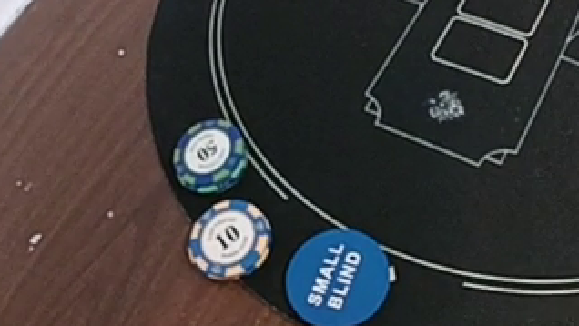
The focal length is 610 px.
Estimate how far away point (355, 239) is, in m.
0.286
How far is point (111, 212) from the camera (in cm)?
33.9
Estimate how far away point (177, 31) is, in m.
0.387
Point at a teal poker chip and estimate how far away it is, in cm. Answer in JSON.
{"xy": [210, 161], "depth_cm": 32.0}
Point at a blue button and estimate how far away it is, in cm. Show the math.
Pixel: (339, 274)
Edges: (300, 317), (375, 242)
Apparent span = sqrt((375 - 300)^2 + (317 - 242)^2) = 106 px
Real span ≈ 4.9 cm
Distance from the camera = focal length * real span / apparent span = 610 * 4.9 / 106 = 28.2 cm
